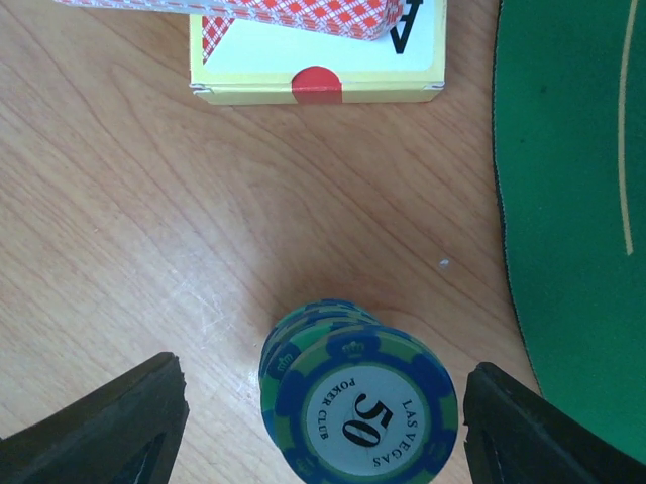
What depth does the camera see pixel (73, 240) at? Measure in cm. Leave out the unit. 13.0
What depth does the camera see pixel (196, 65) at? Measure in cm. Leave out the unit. 10.1
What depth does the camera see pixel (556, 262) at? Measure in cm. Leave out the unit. 12.0
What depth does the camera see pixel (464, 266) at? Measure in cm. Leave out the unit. 12.3
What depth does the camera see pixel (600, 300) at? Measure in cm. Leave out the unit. 12.0
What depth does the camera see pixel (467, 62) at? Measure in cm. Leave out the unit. 11.6
